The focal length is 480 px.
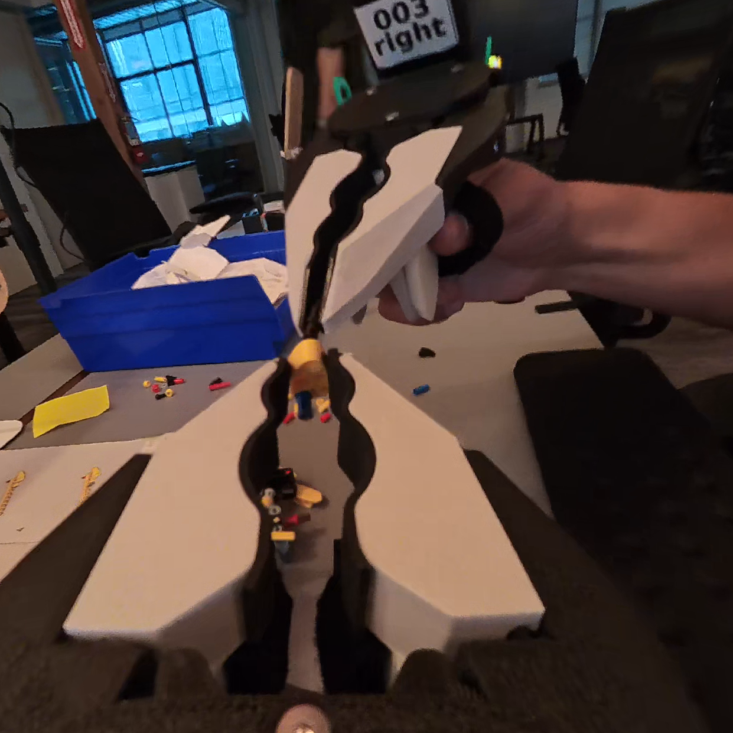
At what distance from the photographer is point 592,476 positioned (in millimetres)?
285

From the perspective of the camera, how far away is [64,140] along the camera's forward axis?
132.6 cm

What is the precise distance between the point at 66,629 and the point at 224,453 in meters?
0.04

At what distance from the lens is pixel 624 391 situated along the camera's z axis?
0.36m

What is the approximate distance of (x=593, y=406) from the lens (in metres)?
0.35

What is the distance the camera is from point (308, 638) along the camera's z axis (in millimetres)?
228

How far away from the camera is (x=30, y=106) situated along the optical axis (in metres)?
4.67

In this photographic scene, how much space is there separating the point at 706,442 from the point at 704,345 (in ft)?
5.84

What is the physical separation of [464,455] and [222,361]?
0.48 metres

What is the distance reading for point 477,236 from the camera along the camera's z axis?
201 mm

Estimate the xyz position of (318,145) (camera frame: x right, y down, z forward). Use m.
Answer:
(-0.024, -0.100, 0.227)

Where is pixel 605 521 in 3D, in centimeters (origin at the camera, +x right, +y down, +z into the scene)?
(12.1, 8.2, 25.4)

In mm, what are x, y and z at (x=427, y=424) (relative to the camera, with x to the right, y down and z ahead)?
(13, 13, 105)

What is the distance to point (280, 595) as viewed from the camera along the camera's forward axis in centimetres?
25.1

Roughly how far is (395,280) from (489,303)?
1.415 feet

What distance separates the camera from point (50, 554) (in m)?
0.07
